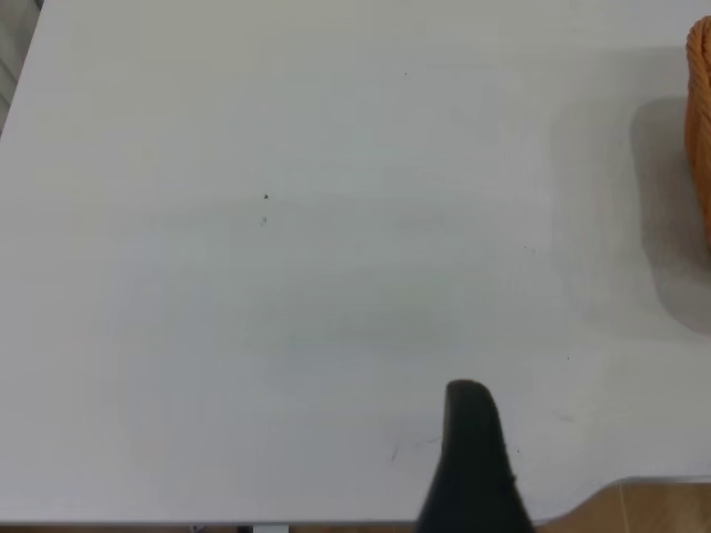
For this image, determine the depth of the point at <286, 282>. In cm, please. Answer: About 47.6 centimeters from the camera.
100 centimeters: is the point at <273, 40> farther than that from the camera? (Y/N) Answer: N.
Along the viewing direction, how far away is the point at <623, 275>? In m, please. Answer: Depth: 0.474 meters.
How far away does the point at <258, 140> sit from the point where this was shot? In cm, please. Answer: About 53.3 centimeters.
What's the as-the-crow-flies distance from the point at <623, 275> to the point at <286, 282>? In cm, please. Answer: My estimate is 23.5 centimeters.
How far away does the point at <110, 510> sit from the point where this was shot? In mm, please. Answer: It's about 411 millimeters away.
